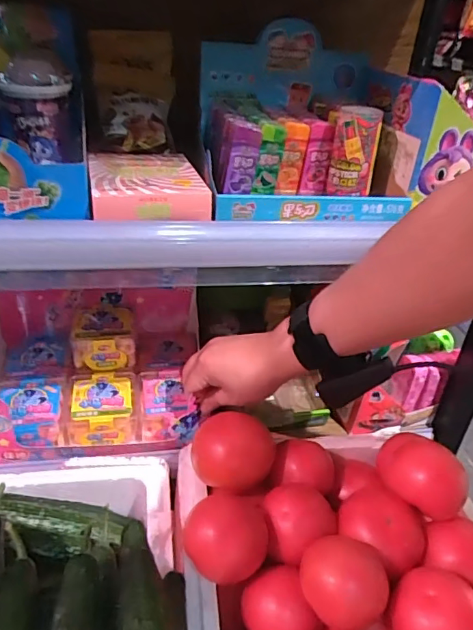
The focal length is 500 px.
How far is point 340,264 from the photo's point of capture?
1.530ft

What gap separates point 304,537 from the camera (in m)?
0.414

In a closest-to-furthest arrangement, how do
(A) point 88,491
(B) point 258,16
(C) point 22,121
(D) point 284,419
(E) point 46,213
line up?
1. (E) point 46,213
2. (C) point 22,121
3. (A) point 88,491
4. (D) point 284,419
5. (B) point 258,16

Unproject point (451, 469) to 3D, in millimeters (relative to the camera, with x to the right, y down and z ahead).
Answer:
(189, 135, 436)

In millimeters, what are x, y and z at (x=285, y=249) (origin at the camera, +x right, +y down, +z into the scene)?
(44, -59, 451)

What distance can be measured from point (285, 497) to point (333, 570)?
0.076m

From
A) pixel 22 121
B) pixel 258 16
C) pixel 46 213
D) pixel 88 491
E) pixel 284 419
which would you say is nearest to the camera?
pixel 46 213

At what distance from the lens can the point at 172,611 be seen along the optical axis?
1.109 ft

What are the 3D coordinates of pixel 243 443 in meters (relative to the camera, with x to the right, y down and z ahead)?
(0.007, 0.118, 0.455)

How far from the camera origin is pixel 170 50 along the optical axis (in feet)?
2.102

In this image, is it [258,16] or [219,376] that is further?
[258,16]

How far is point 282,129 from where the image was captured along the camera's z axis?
463 mm

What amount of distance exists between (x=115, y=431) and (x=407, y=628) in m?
0.343

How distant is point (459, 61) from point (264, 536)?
2693mm

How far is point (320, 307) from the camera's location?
420 mm

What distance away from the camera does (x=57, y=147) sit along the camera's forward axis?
47.9cm

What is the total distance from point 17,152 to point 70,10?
298 millimetres

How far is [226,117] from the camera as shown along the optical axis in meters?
0.481

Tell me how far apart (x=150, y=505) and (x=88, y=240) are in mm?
264

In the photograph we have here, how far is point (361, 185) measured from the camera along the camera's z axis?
19.14 inches

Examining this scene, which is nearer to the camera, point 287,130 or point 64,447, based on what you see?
point 287,130

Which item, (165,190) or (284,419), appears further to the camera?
(284,419)

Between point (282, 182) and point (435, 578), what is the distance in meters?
0.376
